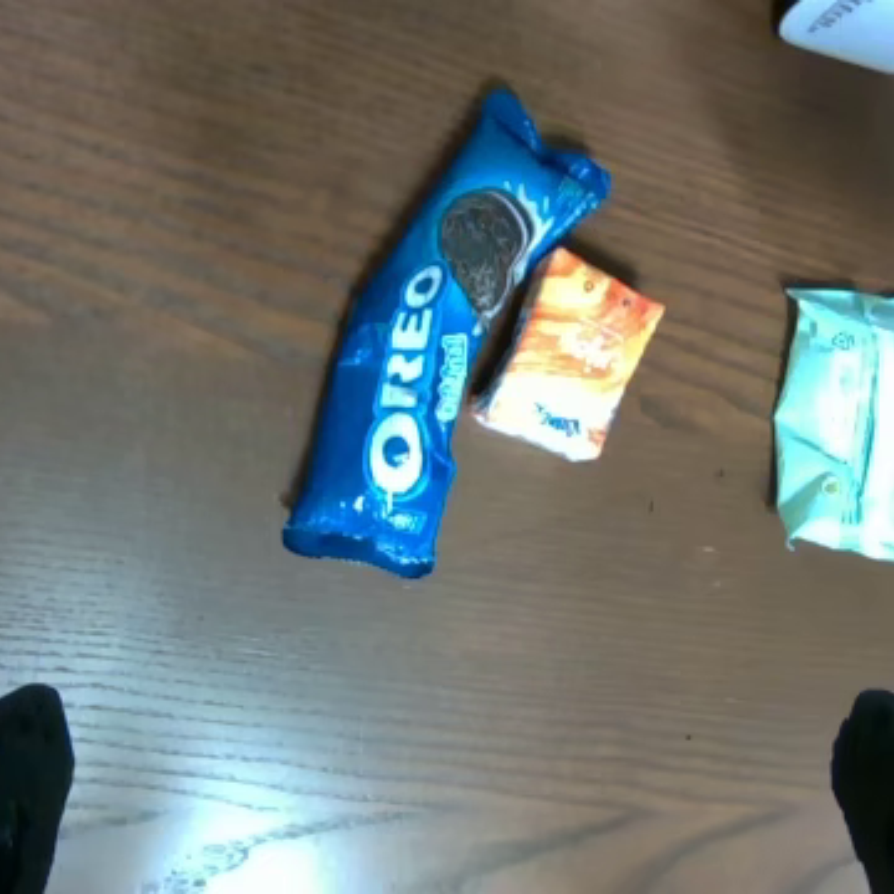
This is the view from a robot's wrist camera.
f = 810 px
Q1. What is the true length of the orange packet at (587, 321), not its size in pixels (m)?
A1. 0.071 m.

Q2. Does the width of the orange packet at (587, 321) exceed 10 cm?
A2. Nope.

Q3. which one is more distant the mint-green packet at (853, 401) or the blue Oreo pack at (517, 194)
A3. The mint-green packet.

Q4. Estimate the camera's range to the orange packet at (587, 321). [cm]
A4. 31.4 cm.

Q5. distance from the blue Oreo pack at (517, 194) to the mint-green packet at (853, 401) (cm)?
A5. 18.1 cm.

